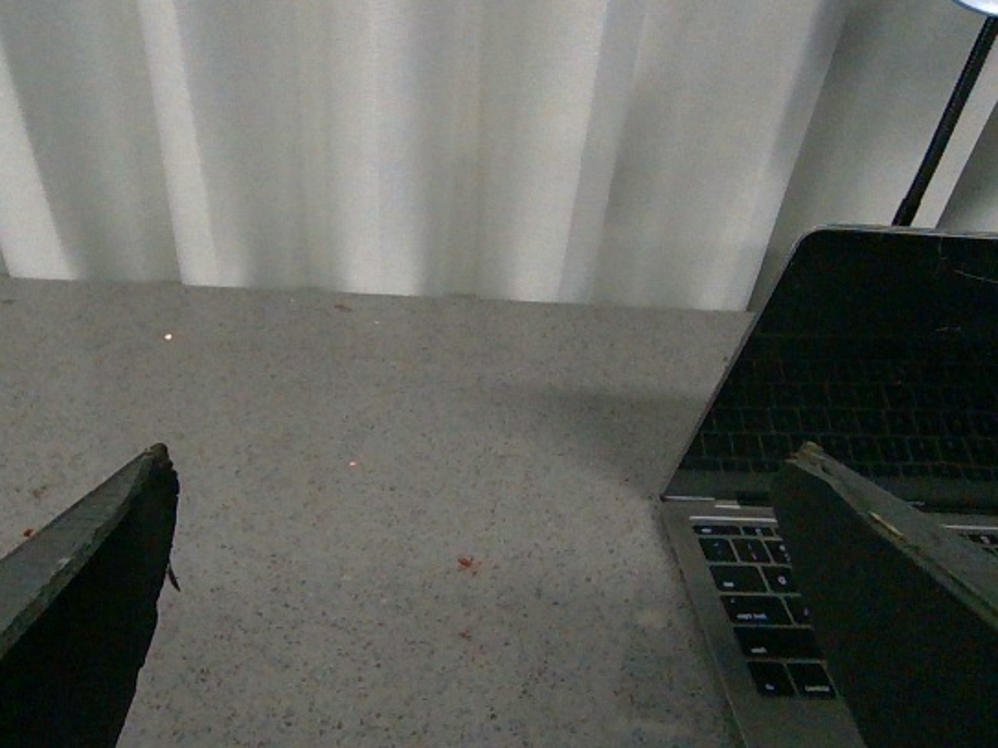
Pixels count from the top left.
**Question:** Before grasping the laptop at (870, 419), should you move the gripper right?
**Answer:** Yes.

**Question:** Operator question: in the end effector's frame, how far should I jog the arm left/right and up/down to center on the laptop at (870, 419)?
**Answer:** Right by 23.2 centimeters, then down by 16.6 centimeters.

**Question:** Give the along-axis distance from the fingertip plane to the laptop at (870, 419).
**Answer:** About 22.3 centimeters.

